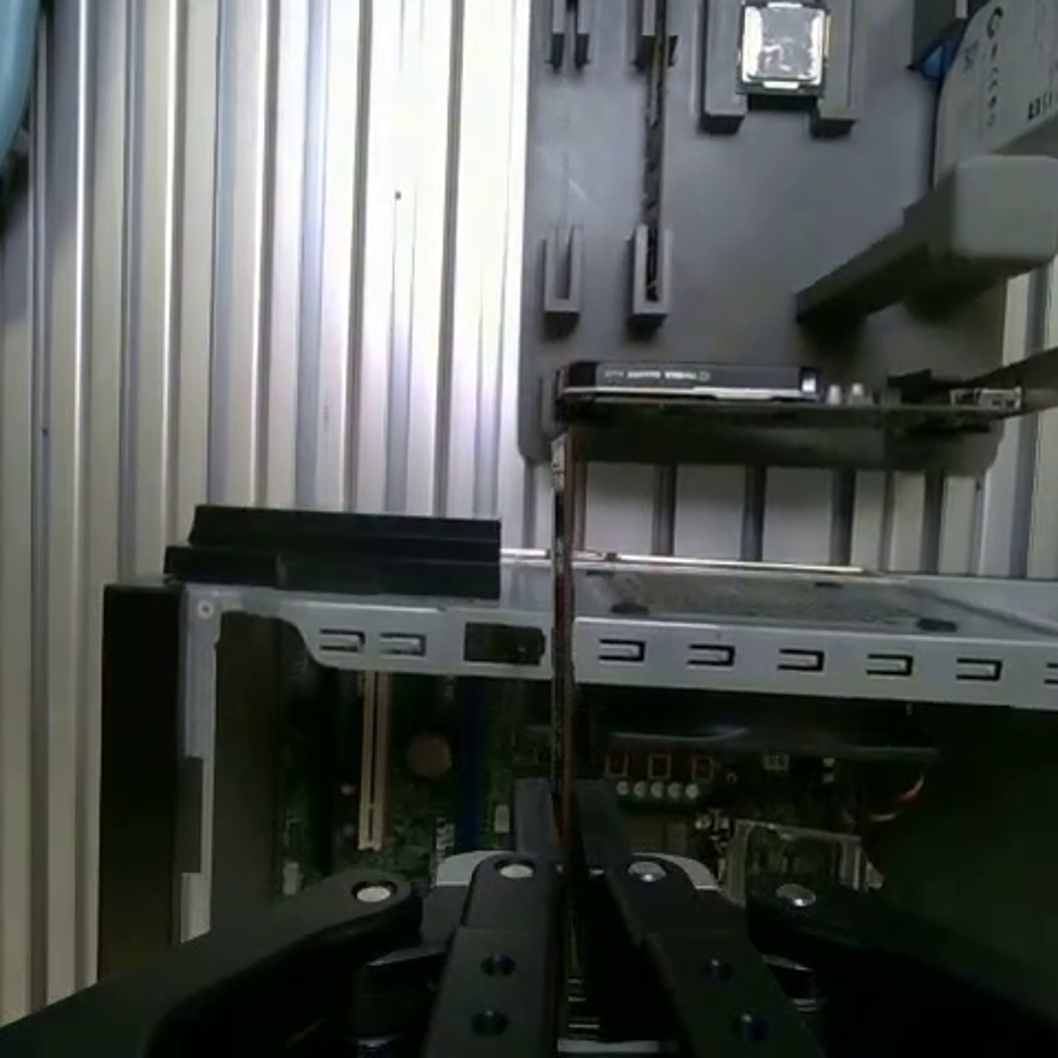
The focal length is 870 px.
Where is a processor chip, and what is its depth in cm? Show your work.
Location: (785, 31)
Endpoints: (741, 46), (825, 46)
Apparent size = 825 - 741 = 84 px
True size ~ 3.4 cm
Distance = focal length * true size / apparent size = 870 * 3.4 / 84 = 35.2 cm
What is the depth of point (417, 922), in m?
0.11
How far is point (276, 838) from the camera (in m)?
0.38
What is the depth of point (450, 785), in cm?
37.6
